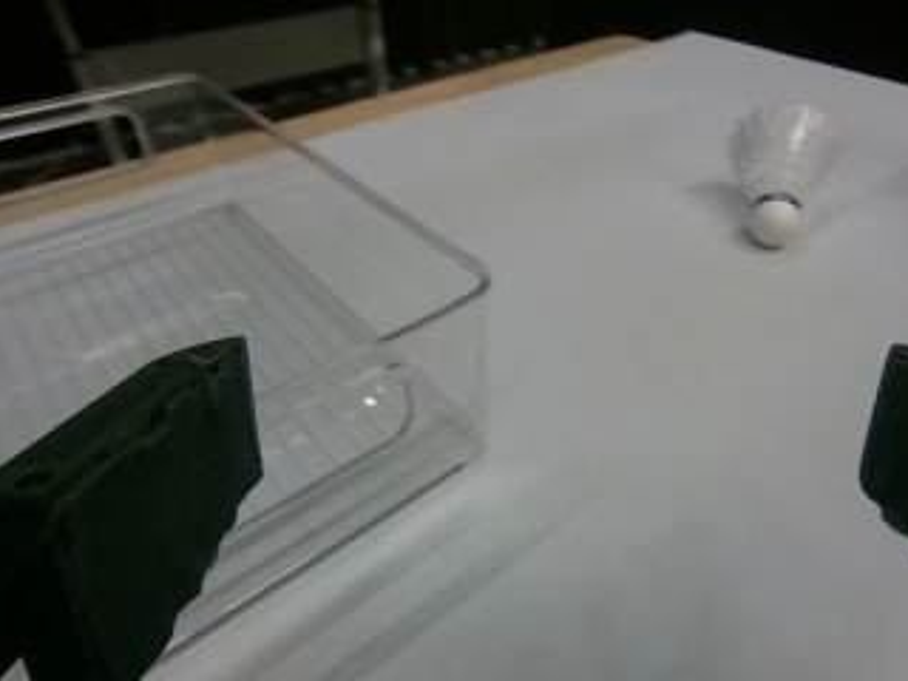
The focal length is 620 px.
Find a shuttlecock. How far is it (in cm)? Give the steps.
Pixel: (781, 163)
Endpoints: (736, 177), (821, 177)
Span in pixels = 821 - 736 = 85 px
True span ≈ 4.7 cm
Distance = focal length * true span / span in pixels = 620 * 4.7 / 85 = 34.3 cm
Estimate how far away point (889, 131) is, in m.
0.47
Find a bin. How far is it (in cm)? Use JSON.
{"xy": [183, 327], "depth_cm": 28.4}
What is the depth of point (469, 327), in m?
0.18
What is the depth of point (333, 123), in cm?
46.4
